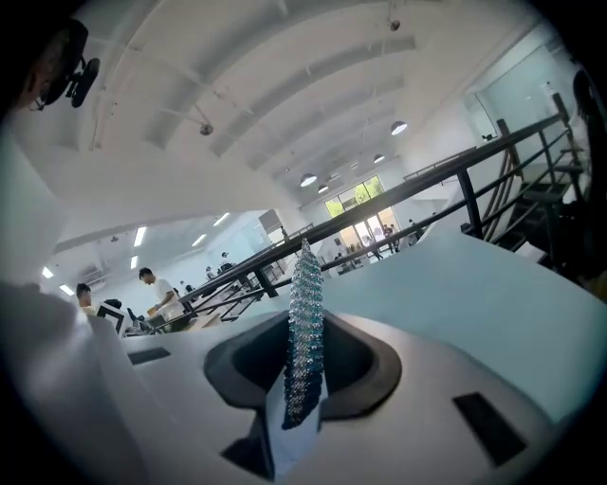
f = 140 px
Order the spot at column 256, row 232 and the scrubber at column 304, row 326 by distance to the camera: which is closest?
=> the scrubber at column 304, row 326
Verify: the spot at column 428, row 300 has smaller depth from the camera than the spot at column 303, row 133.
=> yes
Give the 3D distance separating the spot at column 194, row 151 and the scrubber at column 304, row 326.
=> around 400 centimetres
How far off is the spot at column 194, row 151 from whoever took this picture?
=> around 244 centimetres
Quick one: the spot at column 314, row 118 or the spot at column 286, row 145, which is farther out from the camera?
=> the spot at column 286, row 145
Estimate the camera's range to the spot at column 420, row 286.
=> around 35 centimetres
